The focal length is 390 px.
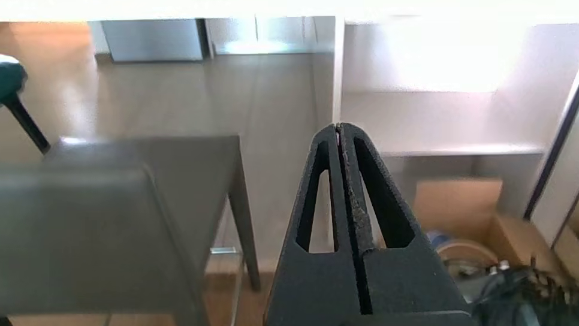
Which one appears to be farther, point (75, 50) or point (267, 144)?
point (75, 50)

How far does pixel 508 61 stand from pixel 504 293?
695mm

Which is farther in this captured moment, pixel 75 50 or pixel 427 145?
pixel 75 50

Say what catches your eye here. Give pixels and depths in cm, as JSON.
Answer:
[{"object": "grey stool", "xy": [42, 236], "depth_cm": 46.3}]

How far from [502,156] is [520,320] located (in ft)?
1.961

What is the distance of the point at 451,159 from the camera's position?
1.405m

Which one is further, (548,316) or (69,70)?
(69,70)

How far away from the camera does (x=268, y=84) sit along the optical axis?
2.306 m

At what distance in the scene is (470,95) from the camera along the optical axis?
1168 mm

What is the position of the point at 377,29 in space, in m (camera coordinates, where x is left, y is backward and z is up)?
(-0.257, -1.096, 0.390)

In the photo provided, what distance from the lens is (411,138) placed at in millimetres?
1007

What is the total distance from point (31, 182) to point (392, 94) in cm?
100.2

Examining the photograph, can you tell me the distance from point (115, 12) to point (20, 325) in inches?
37.86

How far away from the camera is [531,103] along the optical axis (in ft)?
3.328

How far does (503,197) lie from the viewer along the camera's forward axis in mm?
1190

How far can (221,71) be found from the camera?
2.491 m

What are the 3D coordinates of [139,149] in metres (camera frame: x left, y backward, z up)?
(0.319, -0.836, 0.030)

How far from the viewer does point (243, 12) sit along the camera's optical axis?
763mm
